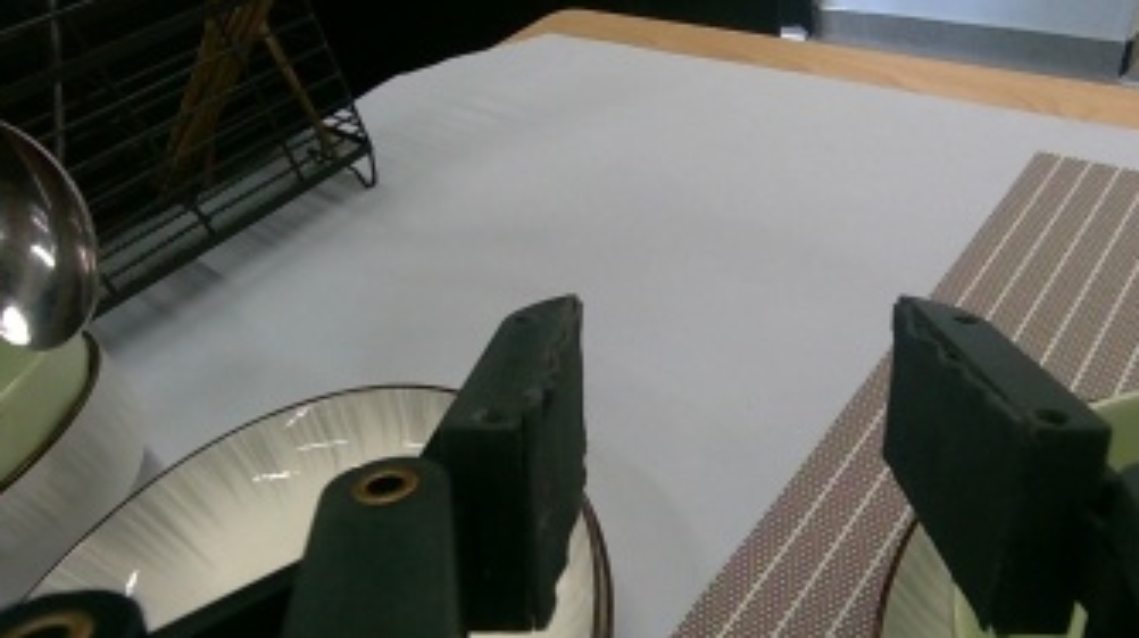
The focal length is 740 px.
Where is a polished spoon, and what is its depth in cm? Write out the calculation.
Position in the image: (22, 237)
Edges: (7, 125), (48, 350)
Size in pixels = sqrt((48 - 7)^2 + (350 - 125)^2) = 229 px
Physical size ≈ 5.0 cm
Depth = focal length * physical size / size in pixels = 740 * 5.0 / 229 = 16.2 cm
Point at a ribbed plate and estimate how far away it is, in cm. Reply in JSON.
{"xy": [243, 503], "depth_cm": 25.6}
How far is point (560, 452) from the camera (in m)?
0.08
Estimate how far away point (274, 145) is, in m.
0.47
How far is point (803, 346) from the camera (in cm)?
29.7
